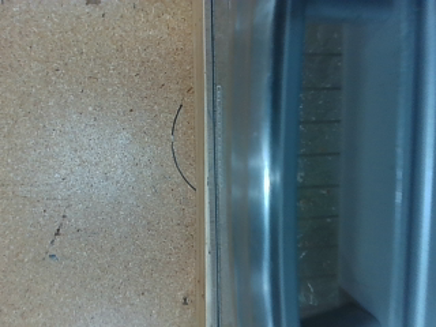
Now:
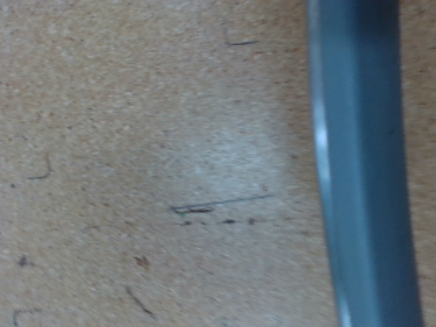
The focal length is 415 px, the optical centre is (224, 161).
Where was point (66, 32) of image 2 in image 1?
out of view
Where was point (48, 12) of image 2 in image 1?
out of view
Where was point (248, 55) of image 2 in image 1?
out of view
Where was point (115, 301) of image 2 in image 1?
out of view
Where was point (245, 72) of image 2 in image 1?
out of view
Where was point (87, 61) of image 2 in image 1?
out of view
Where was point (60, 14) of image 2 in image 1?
out of view
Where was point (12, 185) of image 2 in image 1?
out of view
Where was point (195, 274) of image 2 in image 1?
out of view
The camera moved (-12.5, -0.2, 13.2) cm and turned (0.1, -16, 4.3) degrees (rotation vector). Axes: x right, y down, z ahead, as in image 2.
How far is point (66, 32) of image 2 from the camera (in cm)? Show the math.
Match in image 1: out of view, so can't triangulate
Depth by eye ~ 22.8 cm
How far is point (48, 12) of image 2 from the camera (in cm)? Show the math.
Match in image 1: out of view, so can't triangulate
Depth by eye ~ 22.6 cm
